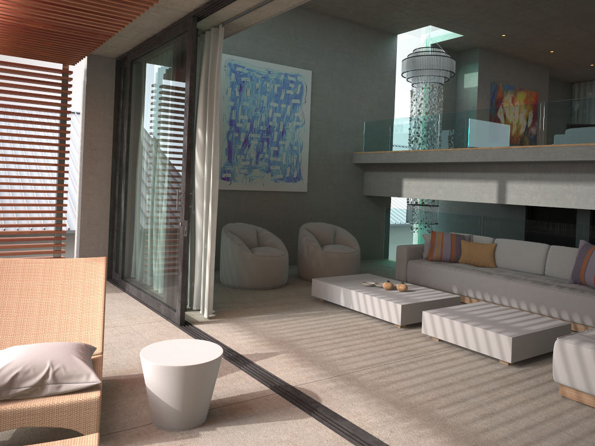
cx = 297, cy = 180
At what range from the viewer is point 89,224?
22.0 ft

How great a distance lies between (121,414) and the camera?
301 cm

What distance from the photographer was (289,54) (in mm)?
8445

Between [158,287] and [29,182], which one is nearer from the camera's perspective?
[158,287]

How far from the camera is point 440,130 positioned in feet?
26.0

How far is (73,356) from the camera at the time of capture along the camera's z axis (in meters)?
2.74

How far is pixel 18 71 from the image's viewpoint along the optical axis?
625 centimetres

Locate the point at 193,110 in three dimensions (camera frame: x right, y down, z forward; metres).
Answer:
(-1.08, -0.73, 5.34)

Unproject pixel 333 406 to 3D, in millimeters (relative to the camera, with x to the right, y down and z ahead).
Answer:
(226, 1411, 3199)

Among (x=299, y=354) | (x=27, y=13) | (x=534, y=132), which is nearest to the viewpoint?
(x=299, y=354)

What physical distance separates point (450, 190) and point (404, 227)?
1628 millimetres

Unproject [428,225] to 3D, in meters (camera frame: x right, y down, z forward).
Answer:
(2.25, 0.77, 8.82)

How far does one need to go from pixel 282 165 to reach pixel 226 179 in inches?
41.3

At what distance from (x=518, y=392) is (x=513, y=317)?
1.18 meters

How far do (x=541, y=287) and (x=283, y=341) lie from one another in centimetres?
285

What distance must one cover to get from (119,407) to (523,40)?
9.65 metres

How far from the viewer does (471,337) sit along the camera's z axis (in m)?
4.28

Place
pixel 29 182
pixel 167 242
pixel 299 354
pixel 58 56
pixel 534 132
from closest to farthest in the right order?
pixel 299 354 < pixel 167 242 < pixel 58 56 < pixel 534 132 < pixel 29 182

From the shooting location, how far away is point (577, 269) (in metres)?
5.53

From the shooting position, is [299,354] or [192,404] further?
[299,354]

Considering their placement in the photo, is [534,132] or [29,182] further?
[29,182]

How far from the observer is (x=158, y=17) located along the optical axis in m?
5.05

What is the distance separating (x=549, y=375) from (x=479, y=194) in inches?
151
